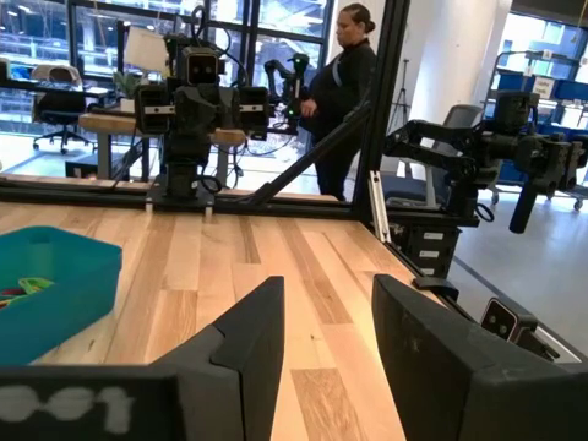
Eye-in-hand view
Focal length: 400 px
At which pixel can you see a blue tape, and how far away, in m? I don't see the blue tape anywhere in the frame.
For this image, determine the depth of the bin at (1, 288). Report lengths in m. I'd estimate 0.42 m.
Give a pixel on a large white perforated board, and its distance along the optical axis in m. I can't tell, because I don't see any large white perforated board.
